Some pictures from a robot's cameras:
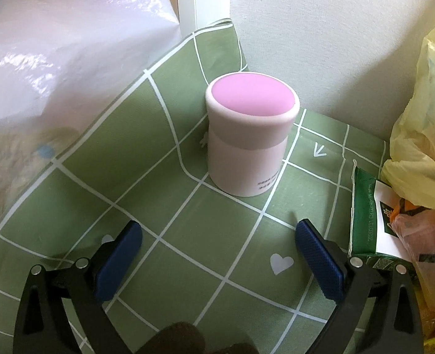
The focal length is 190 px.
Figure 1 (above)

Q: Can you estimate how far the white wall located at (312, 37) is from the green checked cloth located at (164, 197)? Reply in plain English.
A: The Euclidean distance from the green checked cloth located at (164, 197) to the white wall located at (312, 37) measures 17.0 centimetres.
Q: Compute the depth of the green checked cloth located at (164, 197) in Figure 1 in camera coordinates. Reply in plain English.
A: The z-distance from the camera to the green checked cloth located at (164, 197) in Figure 1 is 11.9 centimetres.
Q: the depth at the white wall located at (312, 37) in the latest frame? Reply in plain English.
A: The camera sees the white wall located at (312, 37) in the latest frame at a depth of 10.9 centimetres.
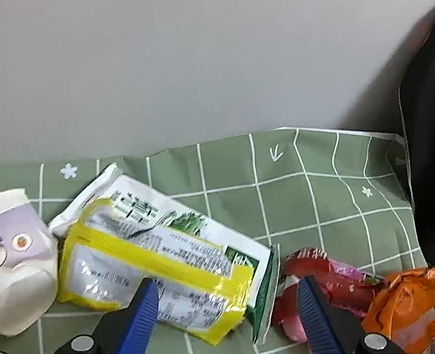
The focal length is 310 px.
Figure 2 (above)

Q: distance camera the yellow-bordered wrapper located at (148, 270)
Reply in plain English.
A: The estimated depth of the yellow-bordered wrapper located at (148, 270) from the camera is 17.4 centimetres.
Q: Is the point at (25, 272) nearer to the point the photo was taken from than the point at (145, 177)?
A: yes
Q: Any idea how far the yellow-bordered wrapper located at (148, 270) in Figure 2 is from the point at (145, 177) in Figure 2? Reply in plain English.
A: Between the yellow-bordered wrapper located at (148, 270) in Figure 2 and the point at (145, 177) in Figure 2, the distance is 10.4 centimetres.
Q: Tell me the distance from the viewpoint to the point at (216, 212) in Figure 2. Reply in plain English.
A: The estimated depth of the point at (216, 212) in Figure 2 from the camera is 27.1 centimetres.
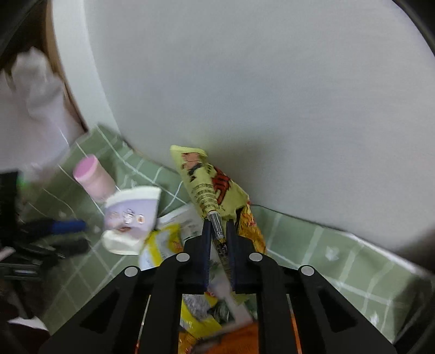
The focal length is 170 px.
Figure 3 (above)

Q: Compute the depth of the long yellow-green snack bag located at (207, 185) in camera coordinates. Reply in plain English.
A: The range from the camera to the long yellow-green snack bag located at (207, 185) is 13.7 centimetres.
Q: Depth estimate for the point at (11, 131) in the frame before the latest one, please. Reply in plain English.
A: The point at (11, 131) in the frame before the latest one is at a depth of 20.1 centimetres.
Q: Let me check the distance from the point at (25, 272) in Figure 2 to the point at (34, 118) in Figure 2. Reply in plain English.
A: The Euclidean distance from the point at (25, 272) in Figure 2 to the point at (34, 118) in Figure 2 measures 12.4 centimetres.
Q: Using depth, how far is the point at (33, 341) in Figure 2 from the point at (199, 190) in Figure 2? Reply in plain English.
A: The 3D distance between the point at (33, 341) in Figure 2 and the point at (199, 190) in Figure 2 comes to 18.4 centimetres.
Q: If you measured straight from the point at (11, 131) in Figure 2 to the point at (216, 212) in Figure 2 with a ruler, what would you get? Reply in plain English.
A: The actual distance between the point at (11, 131) in Figure 2 and the point at (216, 212) in Figure 2 is close to 19.0 centimetres.
